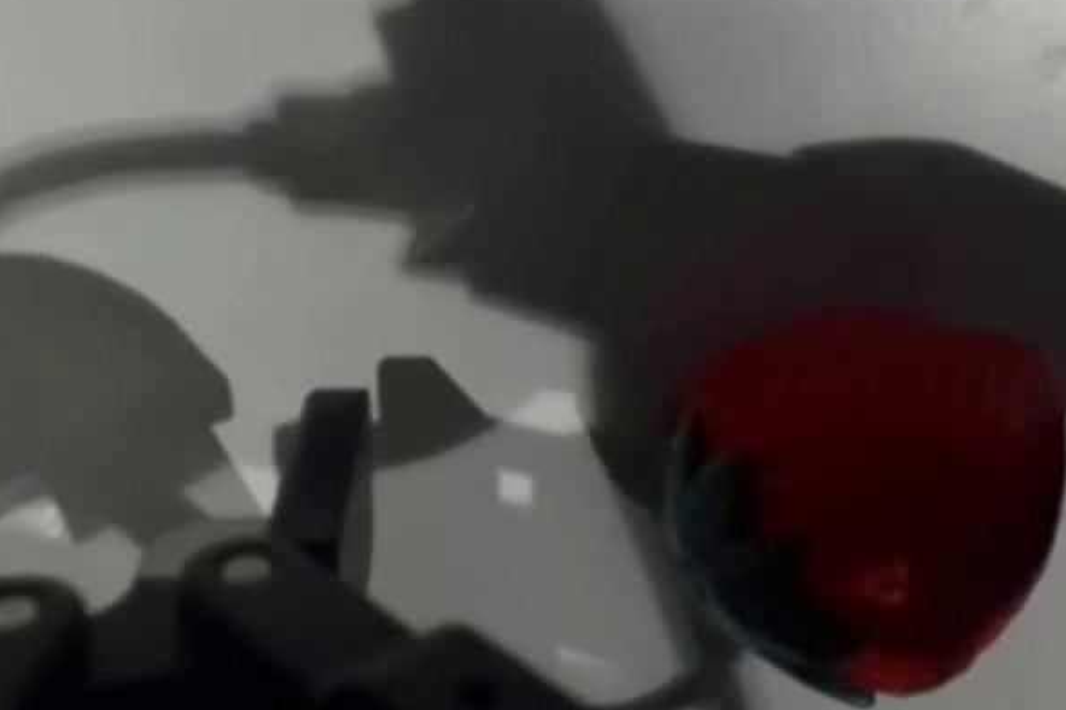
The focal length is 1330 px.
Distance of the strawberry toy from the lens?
144 mm.
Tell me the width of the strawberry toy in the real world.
43 mm.
